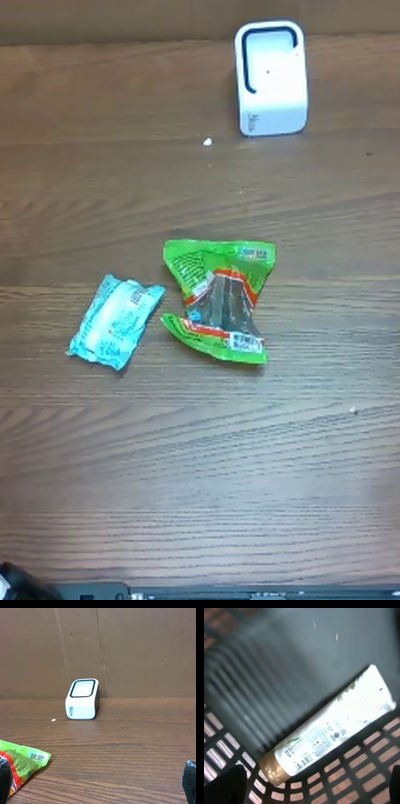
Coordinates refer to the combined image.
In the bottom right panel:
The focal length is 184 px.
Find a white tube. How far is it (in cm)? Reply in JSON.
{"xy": [329, 723], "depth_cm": 24.7}
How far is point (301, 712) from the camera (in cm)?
27.3
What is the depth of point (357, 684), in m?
0.25
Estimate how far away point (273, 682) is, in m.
0.26
